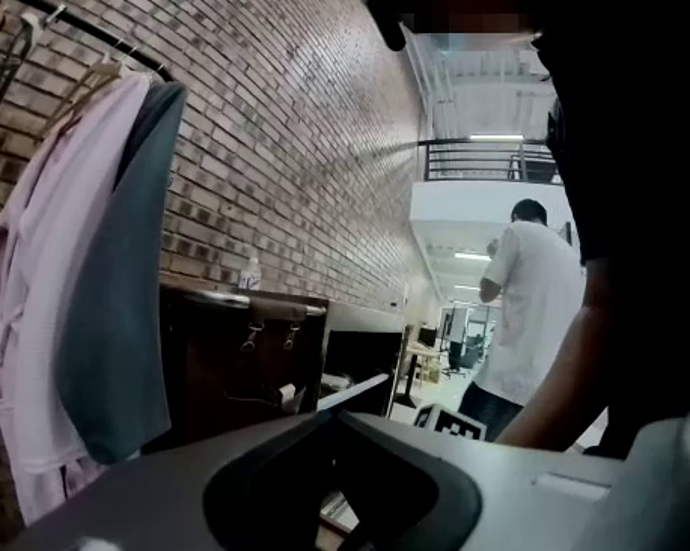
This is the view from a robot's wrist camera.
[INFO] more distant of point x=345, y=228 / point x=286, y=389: point x=345, y=228
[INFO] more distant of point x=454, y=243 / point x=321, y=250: point x=454, y=243
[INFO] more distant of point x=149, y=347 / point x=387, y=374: point x=387, y=374
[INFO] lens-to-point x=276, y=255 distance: 41 inches
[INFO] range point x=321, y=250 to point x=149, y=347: 46 inches
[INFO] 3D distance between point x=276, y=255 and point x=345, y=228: 28 inches
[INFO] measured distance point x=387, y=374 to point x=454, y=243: 129 inches
